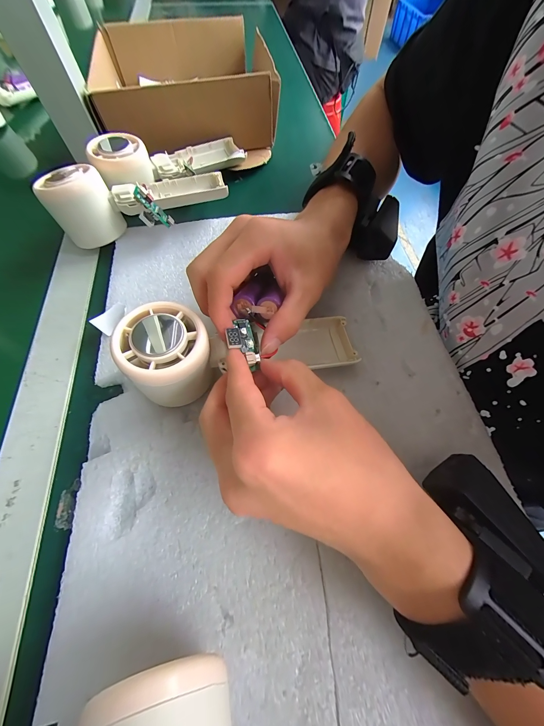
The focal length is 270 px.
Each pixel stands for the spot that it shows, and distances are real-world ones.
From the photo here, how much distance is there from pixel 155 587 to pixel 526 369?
11.17 inches

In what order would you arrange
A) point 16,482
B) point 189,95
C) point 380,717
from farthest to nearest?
1. point 189,95
2. point 16,482
3. point 380,717

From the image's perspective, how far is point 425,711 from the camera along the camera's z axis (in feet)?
0.427

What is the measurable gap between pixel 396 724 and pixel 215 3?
3.904 feet

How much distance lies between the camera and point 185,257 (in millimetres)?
264

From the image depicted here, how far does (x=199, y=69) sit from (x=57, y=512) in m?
0.593

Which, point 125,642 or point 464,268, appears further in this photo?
point 464,268

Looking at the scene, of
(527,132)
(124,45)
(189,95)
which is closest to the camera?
(527,132)

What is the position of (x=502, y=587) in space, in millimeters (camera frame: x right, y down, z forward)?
(90, 87, 105)

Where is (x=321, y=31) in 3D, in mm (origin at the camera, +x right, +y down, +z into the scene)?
(165, -1114, 905)

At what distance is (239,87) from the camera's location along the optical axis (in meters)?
0.299

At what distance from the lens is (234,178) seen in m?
0.331

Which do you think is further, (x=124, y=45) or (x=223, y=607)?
(x=124, y=45)

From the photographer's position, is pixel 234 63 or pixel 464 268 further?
pixel 234 63

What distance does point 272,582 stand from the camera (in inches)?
6.00

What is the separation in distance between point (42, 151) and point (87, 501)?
610mm

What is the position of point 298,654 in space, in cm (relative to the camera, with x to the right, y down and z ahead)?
(1.4, 15.1, 14.0)

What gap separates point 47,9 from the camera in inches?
9.22

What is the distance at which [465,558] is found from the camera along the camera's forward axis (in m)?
0.109

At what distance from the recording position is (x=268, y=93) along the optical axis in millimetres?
311

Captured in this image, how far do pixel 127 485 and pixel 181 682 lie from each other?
10.5 cm

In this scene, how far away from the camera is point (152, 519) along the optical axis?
167 mm

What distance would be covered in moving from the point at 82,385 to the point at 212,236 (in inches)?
7.18
